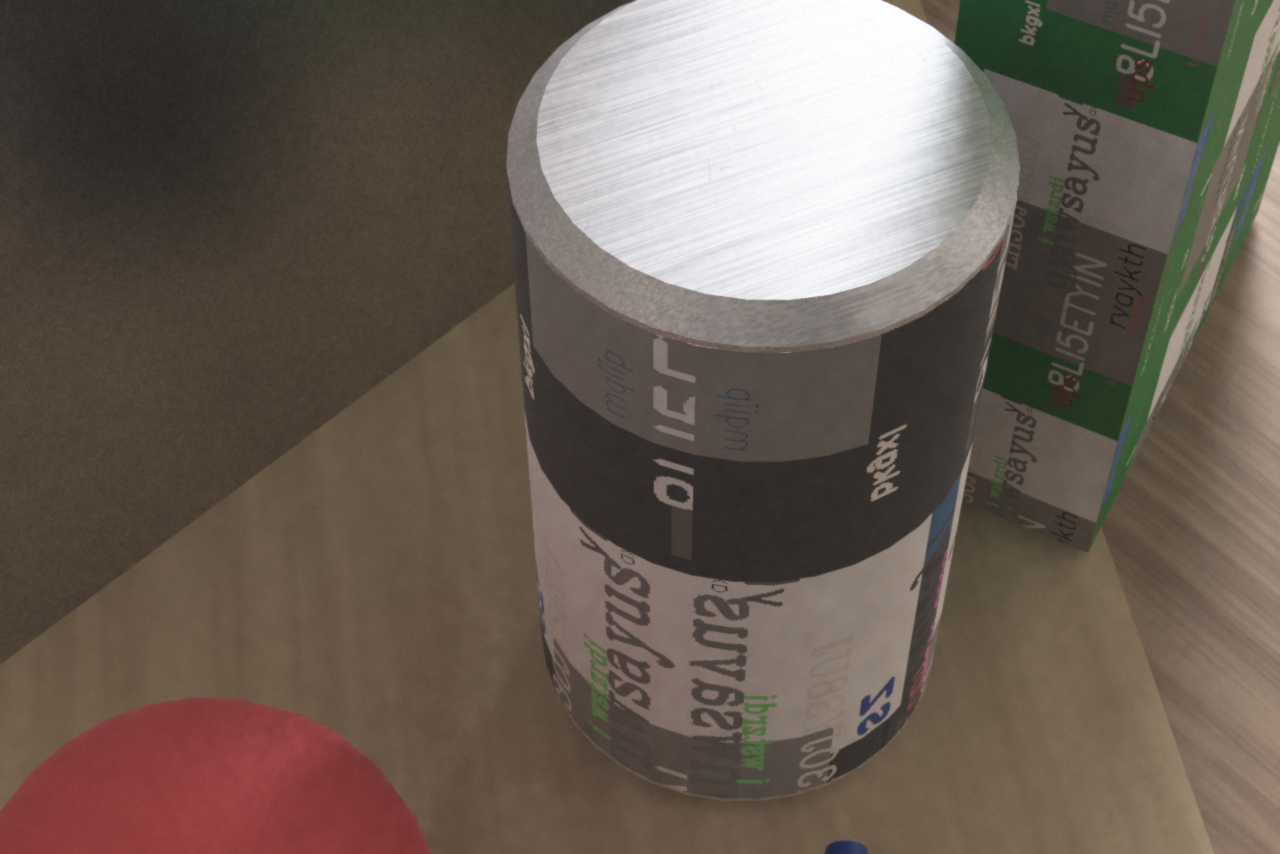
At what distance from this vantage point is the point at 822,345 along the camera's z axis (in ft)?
0.892

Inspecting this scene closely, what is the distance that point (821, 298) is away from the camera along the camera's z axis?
0.889 ft

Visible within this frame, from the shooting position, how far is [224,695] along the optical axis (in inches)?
14.92

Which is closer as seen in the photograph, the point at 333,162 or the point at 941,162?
the point at 941,162

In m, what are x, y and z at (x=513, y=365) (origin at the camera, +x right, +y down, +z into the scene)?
(-0.024, -0.011, 0.422)

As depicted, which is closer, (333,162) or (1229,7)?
(1229,7)

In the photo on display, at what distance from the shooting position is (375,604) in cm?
39.0

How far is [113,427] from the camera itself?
14.50 inches

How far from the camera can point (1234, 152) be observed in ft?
1.190

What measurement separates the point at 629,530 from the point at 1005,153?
72 mm

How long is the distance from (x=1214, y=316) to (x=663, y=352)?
0.186 meters

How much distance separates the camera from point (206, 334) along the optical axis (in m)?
0.372

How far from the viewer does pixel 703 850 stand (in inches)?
14.21

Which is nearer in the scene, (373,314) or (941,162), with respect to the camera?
(941,162)

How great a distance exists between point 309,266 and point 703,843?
117 millimetres

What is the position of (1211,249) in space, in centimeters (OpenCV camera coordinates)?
(9.8, -3.1, 38.8)

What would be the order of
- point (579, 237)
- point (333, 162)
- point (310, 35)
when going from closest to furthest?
point (579, 237), point (310, 35), point (333, 162)

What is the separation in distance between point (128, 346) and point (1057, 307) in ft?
0.481

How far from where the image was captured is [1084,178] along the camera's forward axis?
0.330m

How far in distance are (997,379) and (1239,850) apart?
8.5 centimetres

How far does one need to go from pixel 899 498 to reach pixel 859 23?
0.209 feet

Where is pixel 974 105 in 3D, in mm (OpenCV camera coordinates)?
(43, -41, 290)

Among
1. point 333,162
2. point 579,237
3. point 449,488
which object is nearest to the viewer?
point 579,237
